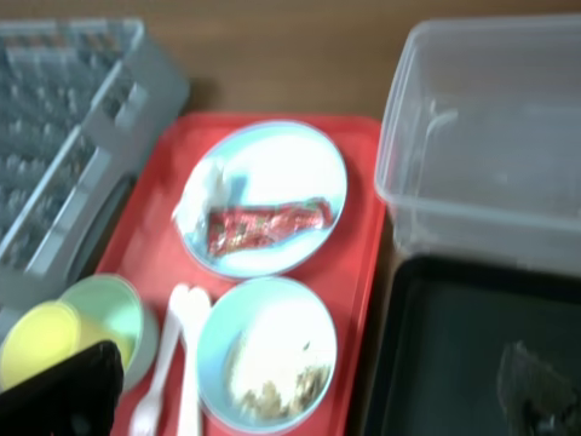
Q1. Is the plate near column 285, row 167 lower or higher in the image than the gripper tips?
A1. higher

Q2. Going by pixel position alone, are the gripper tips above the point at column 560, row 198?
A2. no

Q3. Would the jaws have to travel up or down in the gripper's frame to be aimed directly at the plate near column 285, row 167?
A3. down

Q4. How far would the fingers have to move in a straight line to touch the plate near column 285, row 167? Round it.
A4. 35 centimetres

